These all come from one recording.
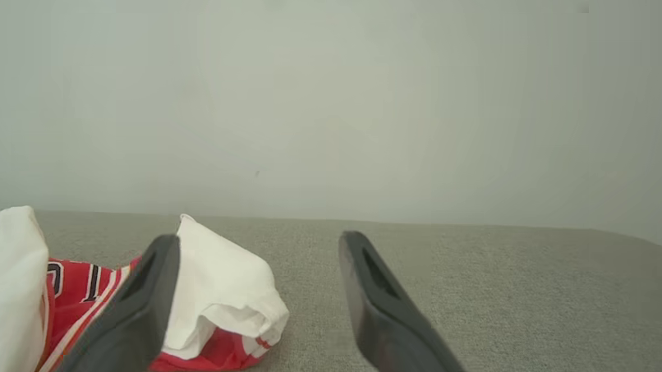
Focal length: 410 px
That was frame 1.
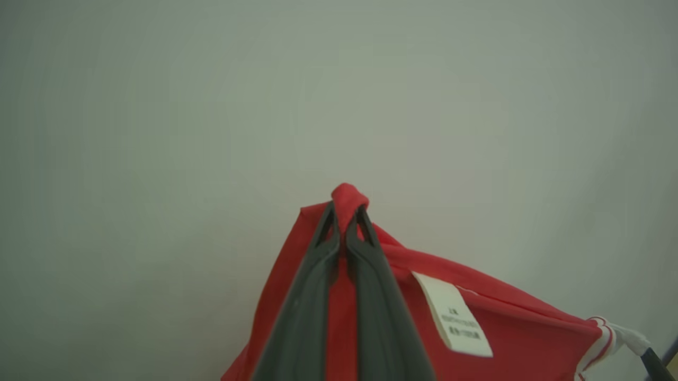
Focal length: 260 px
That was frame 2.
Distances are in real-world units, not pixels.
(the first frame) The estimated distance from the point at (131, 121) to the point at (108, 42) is 0.106 metres.
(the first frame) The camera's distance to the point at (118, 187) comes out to 0.573 metres.
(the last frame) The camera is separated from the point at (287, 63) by 0.227 metres.
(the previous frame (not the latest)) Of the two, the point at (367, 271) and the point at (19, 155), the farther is the point at (19, 155).
